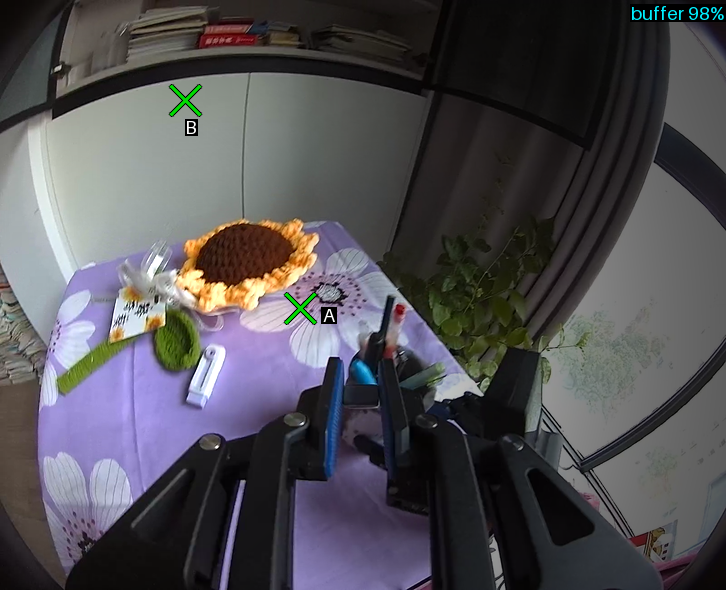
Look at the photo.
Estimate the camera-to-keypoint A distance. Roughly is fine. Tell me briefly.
Depth: 0.38 m.

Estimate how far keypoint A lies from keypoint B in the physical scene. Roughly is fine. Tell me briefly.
Around 0.52 m, point to point.

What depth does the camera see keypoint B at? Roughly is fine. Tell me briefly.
Approximately 0.39 m.

